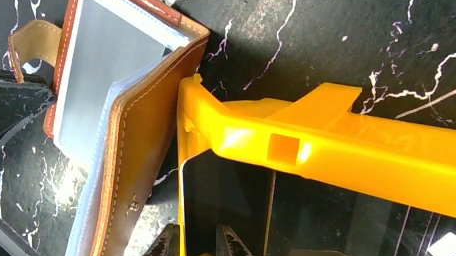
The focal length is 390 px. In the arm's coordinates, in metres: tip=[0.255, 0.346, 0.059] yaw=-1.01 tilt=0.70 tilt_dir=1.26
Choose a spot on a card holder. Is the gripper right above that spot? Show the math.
Card holder: pixel (127, 49)
Spot straight below the gripper: (199, 235)
Error right in the picture ≈ -0.052 m
Error up in the picture ≈ 0.066 m
Picture right, in the arm's axes = (cos(yaw), sin(yaw)) = (cos(-1.01), sin(-1.01)) = (0.532, -0.847)
Picture up, in the arm's axes = (-sin(yaw), cos(yaw)) = (0.847, 0.532)
Move = error right × picture right + error up × picture up = -0.052 × (0.532, -0.847) + 0.066 × (0.847, 0.532) = (0.028, 0.079) m
Target = tip + move = (0.255, 0.346) + (0.028, 0.079) = (0.283, 0.425) m
Distance to move = √(0.028² + 0.079²) = 0.084 m
Lined up (within 0.02 m)? 0.084 ≥ 0.02, so no
